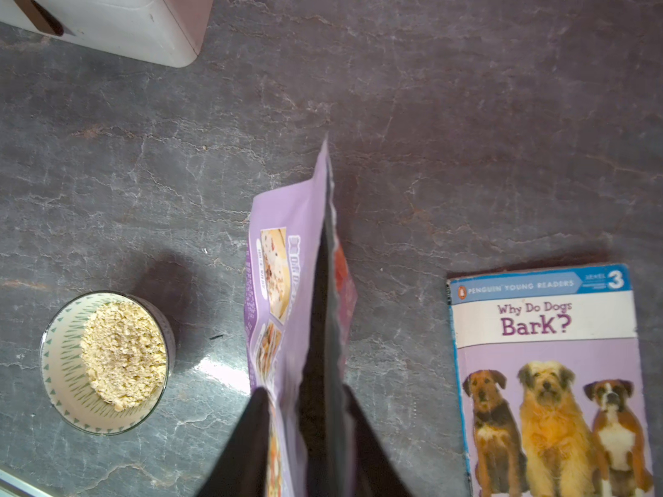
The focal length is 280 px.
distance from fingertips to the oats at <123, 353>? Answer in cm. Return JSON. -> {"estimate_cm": 22.7}
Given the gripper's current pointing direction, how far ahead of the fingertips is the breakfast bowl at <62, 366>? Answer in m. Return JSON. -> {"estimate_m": 0.117}
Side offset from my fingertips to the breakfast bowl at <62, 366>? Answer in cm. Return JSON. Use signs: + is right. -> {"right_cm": -21.7}
